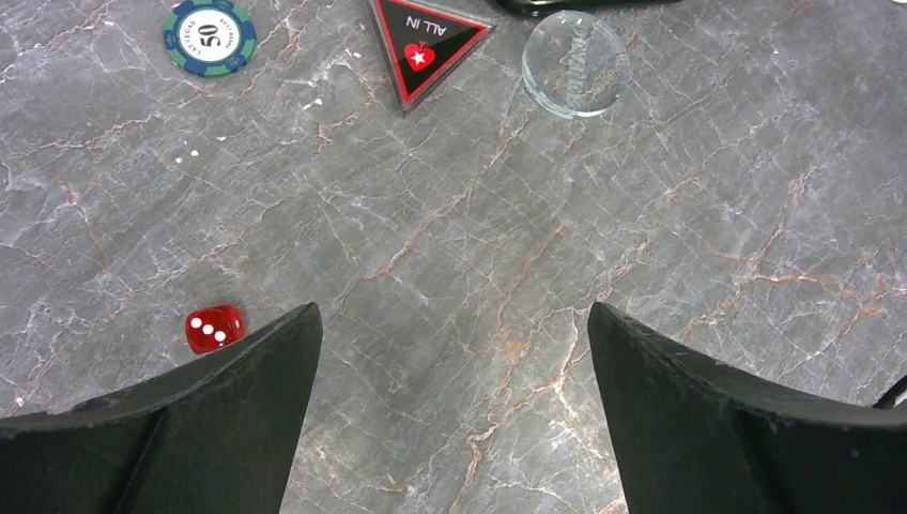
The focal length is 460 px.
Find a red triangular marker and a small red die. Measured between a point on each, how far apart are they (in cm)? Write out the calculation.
Red triangular marker: at (429, 36), depth: about 22.9 cm
Small red die: at (215, 327), depth: about 18.5 cm
Difference across the image: about 16.1 cm
Depth difference = 22.9 - 18.5 = 4.4 cm
Straight-line distance = sqrt(difference across the image^2 + depth difference^2) = sqrt(16.1^2 + 4.4^2) = 16.7 cm
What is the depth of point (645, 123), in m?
0.251
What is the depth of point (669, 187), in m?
0.248
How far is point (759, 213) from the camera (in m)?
0.256
